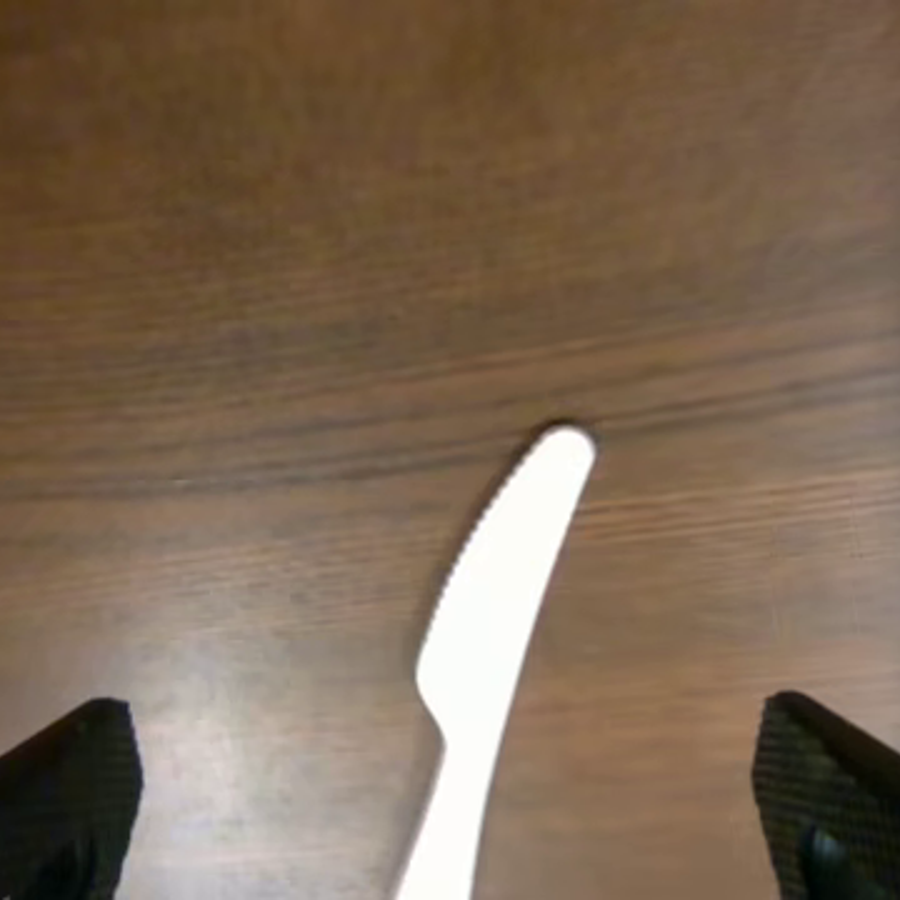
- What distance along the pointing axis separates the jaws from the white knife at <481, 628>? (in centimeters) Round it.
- The white knife at <481, 628>: 8 cm.
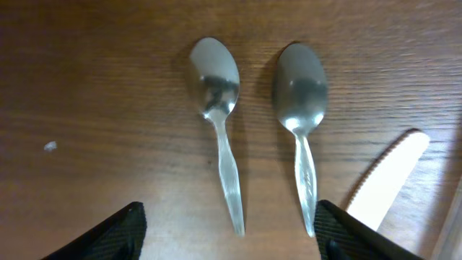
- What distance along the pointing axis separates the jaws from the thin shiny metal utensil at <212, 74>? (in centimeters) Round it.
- The thin shiny metal utensil at <212, 74>: 5 cm.
